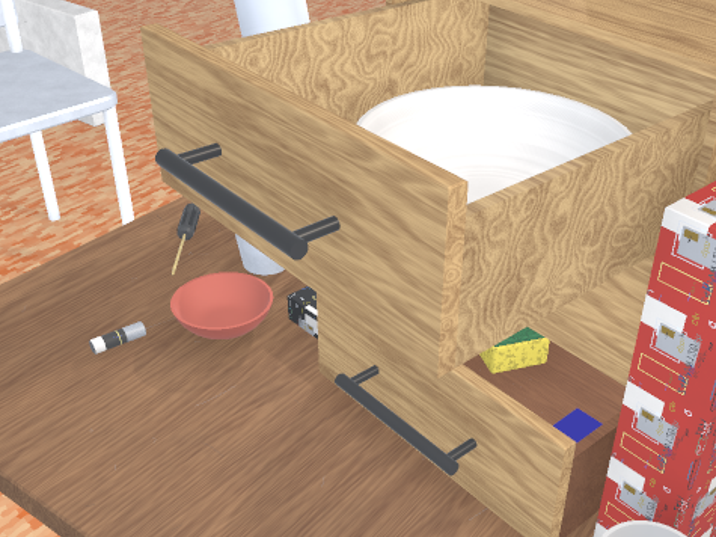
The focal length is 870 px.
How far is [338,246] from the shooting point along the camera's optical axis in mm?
458

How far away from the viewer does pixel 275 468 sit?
0.710 meters

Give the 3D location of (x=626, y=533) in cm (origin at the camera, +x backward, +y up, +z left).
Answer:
(-53.8, -16.8, -17.0)

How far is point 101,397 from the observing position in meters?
0.785

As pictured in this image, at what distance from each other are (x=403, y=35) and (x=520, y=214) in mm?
303

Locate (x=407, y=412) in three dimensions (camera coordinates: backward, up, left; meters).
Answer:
(-0.702, -0.116, -0.040)

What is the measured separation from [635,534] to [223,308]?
486 mm

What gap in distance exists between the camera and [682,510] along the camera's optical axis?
54.3 centimetres

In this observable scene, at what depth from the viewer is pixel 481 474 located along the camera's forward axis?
25.56 inches

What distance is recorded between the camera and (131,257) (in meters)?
0.981

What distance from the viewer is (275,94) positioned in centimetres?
45.8

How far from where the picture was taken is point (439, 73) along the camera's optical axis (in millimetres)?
718

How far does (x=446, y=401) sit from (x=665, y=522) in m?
0.178

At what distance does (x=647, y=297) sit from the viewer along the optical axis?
0.506 m

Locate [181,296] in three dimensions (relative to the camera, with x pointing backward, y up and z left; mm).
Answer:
(-873, -28, 172)
